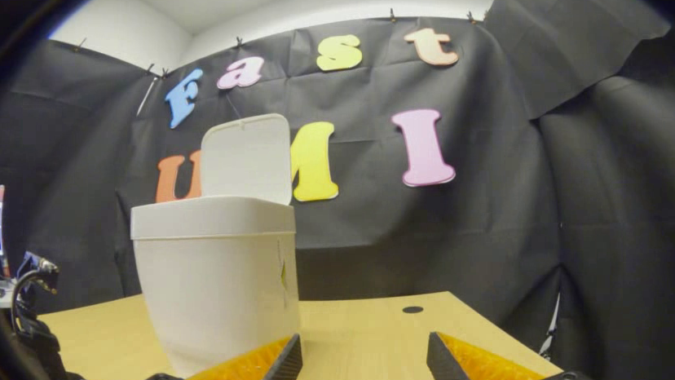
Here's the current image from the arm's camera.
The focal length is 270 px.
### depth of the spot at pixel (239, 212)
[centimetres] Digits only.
25.6

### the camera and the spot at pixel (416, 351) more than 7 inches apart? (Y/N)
Y

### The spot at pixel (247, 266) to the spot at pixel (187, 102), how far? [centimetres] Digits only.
122.4

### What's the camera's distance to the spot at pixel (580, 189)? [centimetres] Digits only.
51.9

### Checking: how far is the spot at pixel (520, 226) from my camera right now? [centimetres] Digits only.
67.3

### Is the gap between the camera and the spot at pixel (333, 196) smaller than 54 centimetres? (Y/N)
N

